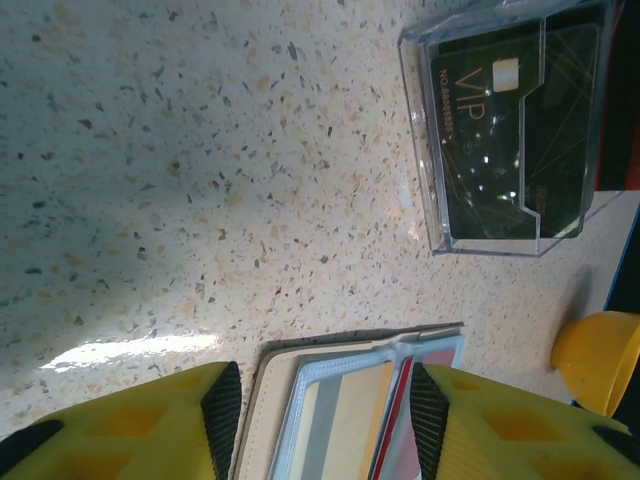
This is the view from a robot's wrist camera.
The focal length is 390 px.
Query: Seen from the camera, does reaching the black VIP card near (490,111) from its right put the hand between the tan card near (355,421) and the black VIP card near (490,111)?
Result: No
Query: If the items were listed from top to bottom as they appear in the image, would the red card near (398,399) come after the black VIP card near (490,111)?
Result: Yes
Query: Were the black VIP card near (490,111) moved across to the gripper's other side, would it appear left of the gripper in the image?
Result: Yes
